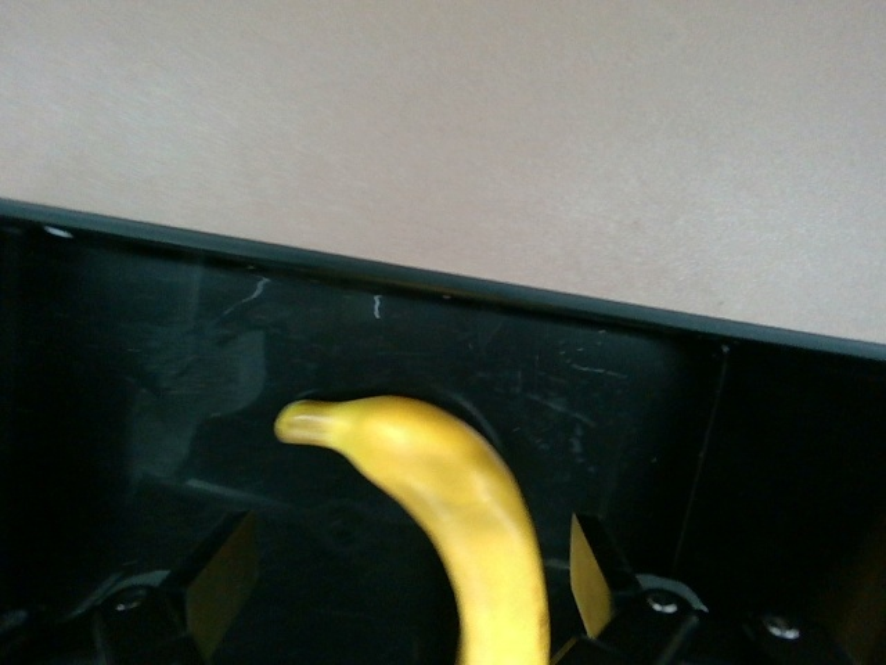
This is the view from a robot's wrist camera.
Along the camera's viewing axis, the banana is 0.200 metres out.
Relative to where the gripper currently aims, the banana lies 0.002 metres to the left and 0.018 metres up.
